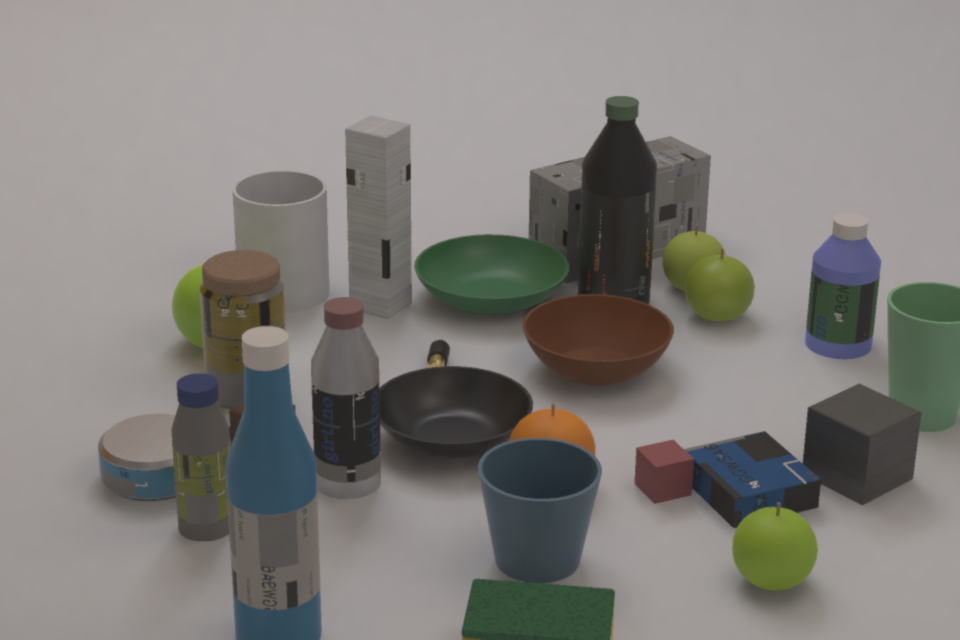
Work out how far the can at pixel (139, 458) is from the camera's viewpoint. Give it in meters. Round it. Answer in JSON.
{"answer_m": 1.5}
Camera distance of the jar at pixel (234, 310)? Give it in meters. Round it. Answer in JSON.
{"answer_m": 1.6}
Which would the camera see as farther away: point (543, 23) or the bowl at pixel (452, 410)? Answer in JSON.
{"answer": "point (543, 23)"}
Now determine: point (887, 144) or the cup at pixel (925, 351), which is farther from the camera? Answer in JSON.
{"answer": "point (887, 144)"}
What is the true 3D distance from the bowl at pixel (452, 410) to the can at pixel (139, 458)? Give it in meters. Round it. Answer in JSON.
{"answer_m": 0.3}
